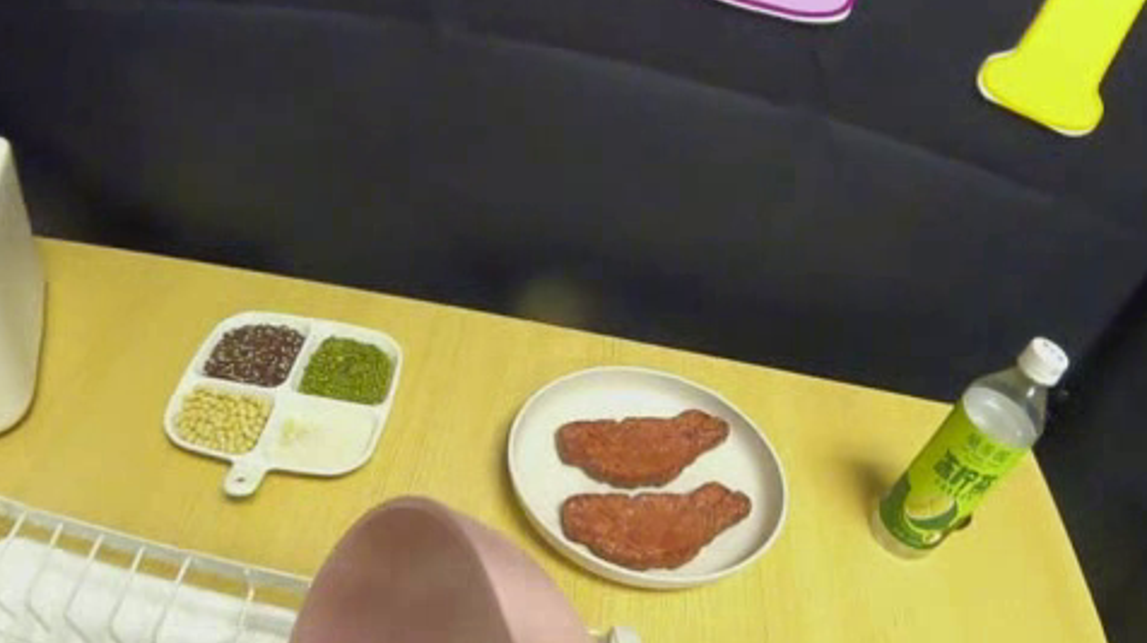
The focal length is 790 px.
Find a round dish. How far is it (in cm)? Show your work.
Location: (618, 391)
Edge pixels: (512, 478), (784, 478)
Apparent size = 784 - 512 = 272 px
Actual size ~ 19.5 cm
Distance = focal length * actual size / apparent size = 790 * 19.5 / 272 = 56.6 cm
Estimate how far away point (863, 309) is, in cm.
79.9
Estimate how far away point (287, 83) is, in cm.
55.4
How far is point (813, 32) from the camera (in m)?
0.567
